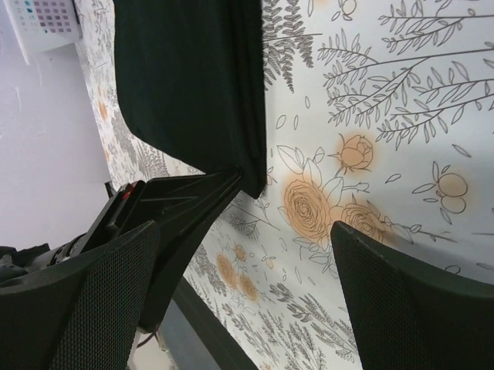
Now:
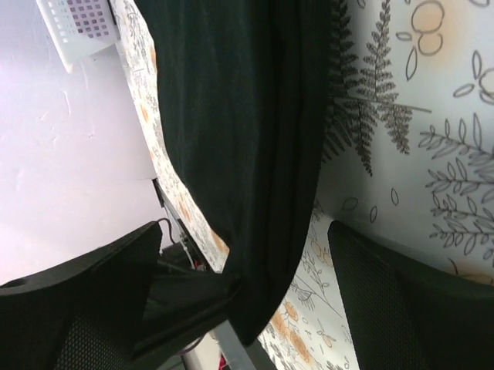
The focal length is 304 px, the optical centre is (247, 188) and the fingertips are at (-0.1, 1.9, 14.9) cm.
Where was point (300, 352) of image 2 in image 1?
[248, 294]
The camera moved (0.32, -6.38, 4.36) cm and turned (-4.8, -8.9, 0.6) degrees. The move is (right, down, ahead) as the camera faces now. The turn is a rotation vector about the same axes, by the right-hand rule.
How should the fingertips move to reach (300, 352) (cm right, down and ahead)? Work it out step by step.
In image 1: (248, 294)
Lens distortion: small
Corrected for the turn = (248, 294) rotated by (4.8, 8.9, -0.6) degrees = (296, 267)
Shift in y = 267 - 352 = -85 px
Pixels from centre = 267 - 188 = 79 px
Depth = (focal length × move down - pixels from centre × move ahead) / shift = (304 × (-6.38) - 79 × 4.36) / (-85) = (-1939.52 - 344.44) / (-85) = -2283.96 / (-85) = 26.9 cm
Right of the camera ≈ 4.8 cm
Down from the camera ≈ 14.7 cm
Offset = (right, down, depth) - fingertips = (4.8, 14.7, 26.9) - (-0.1, 1.9, 14.9) = (4.9, 12.8, 12.0) cm
Between the fingers? no
